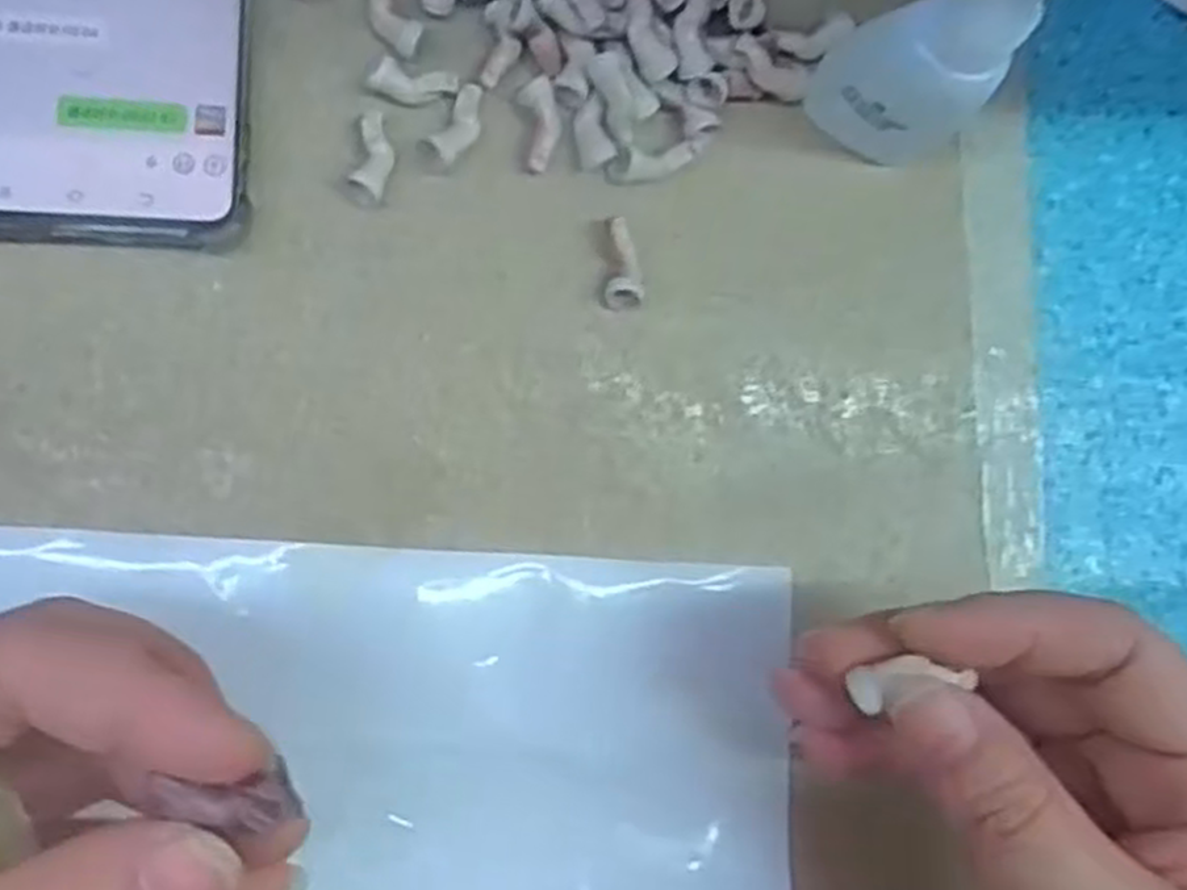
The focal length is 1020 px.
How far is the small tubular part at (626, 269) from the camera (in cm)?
25.9
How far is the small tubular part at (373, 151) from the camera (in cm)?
25.3
